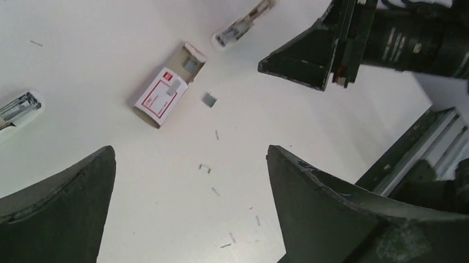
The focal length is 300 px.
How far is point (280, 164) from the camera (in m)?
0.12
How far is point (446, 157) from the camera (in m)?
0.56
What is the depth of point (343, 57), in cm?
28.5
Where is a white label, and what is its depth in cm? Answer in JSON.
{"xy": [158, 100], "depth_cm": 33.5}
